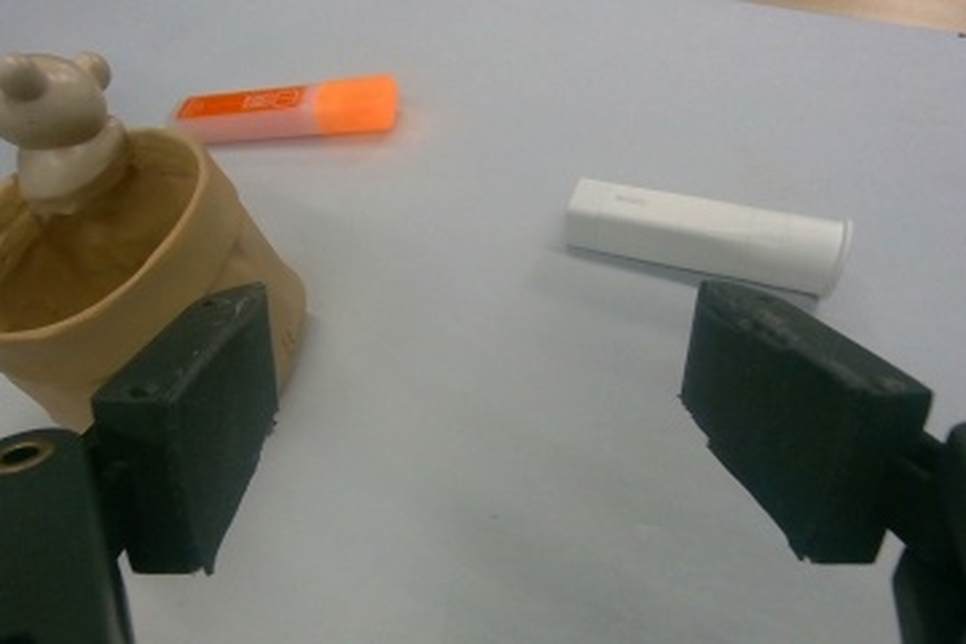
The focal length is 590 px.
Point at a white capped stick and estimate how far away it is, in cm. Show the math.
Location: (707, 234)
Edges: (699, 277), (712, 200)
Apparent size = sqrt((712 - 699)**2 + (277 - 200)**2) = 78 px
Physical size ~ 2.6 cm
Distance = focal length * physical size / apparent size = 590 * 2.6 / 78 = 19.7 cm
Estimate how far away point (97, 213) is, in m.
0.17
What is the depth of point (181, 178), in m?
0.17
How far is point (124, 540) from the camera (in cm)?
7.0
